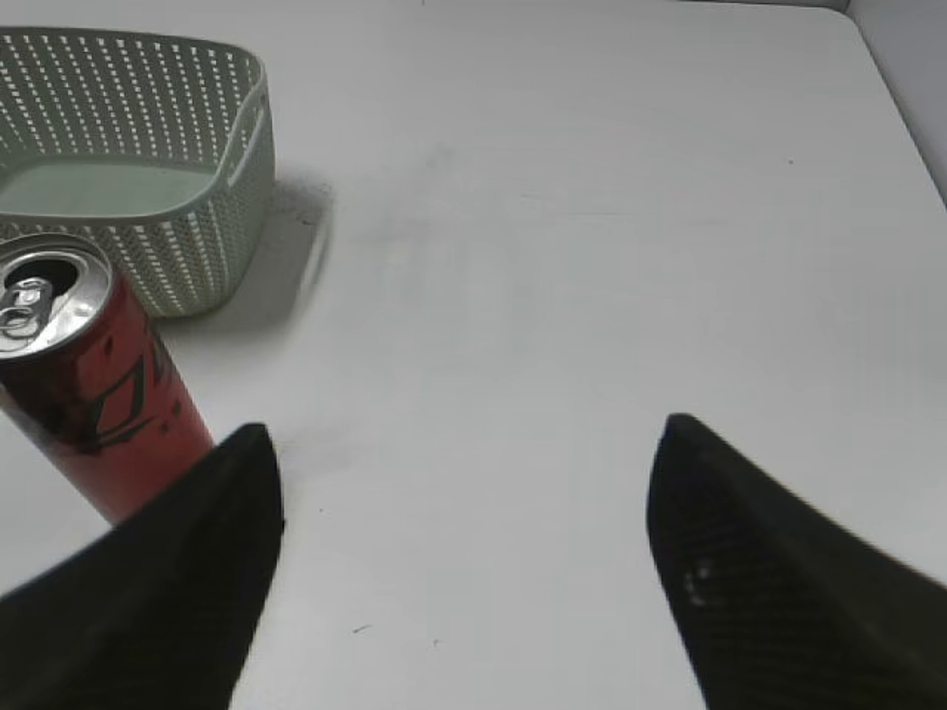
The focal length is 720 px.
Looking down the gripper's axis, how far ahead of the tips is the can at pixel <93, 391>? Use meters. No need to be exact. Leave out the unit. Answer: 0.11
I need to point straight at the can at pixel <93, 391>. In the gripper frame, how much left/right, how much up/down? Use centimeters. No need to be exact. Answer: left 12, down 4
